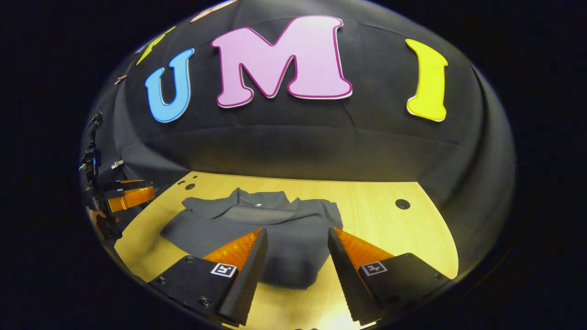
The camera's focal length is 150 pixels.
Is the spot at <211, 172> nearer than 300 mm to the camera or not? no
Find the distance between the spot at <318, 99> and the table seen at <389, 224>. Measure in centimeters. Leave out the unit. 40.9
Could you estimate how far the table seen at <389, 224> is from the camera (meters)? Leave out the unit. 0.306
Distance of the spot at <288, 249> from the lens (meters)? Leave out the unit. 0.273
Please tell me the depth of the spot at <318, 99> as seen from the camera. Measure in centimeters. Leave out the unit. 31.1
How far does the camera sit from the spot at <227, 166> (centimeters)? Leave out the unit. 57.0
